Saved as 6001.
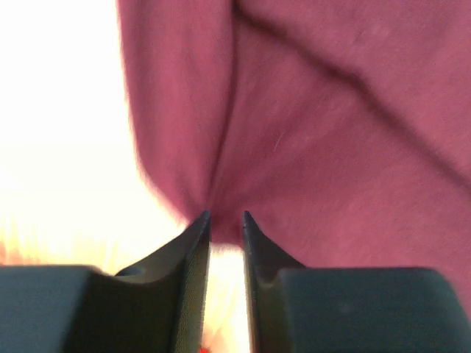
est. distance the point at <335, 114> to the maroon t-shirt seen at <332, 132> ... 0.010 meters.
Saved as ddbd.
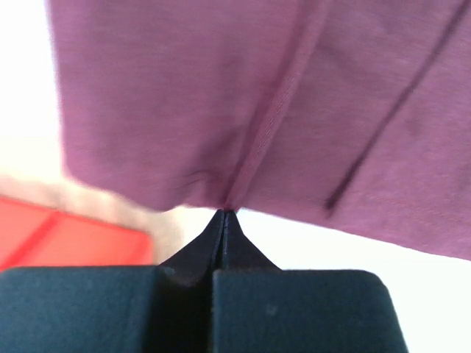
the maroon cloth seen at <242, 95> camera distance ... 0.132 meters.
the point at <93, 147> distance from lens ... 0.150 meters.
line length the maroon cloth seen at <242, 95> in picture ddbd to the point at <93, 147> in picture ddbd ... 0.083 meters.
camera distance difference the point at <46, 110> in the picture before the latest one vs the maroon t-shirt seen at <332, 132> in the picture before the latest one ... 0.049 meters.
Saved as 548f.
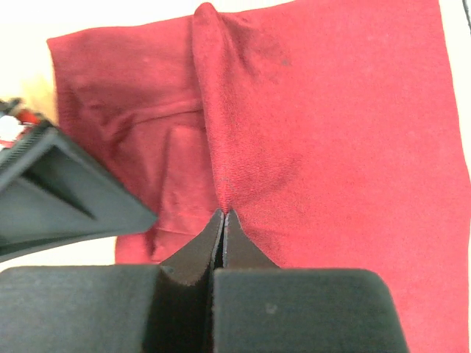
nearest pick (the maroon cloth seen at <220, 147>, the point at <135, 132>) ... The maroon cloth seen at <220, 147>.
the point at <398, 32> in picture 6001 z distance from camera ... 0.130 meters.
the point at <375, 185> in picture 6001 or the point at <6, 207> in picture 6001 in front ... The point at <375, 185> in picture 6001.
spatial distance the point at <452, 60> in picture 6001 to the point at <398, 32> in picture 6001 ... 0.030 meters.
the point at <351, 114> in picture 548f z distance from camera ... 0.193 meters.
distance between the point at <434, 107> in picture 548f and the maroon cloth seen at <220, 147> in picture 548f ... 0.153 meters.
